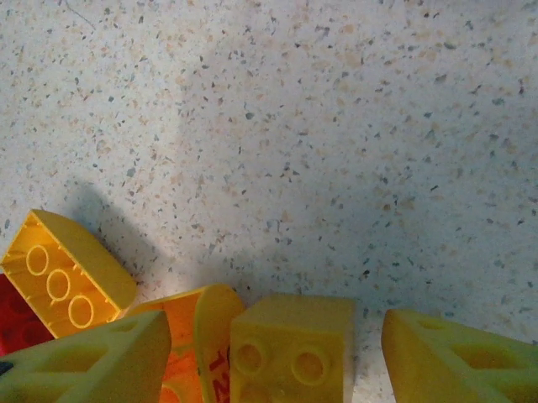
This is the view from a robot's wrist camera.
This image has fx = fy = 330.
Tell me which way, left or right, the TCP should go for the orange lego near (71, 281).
left
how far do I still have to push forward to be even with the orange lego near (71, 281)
3.8 centimetres
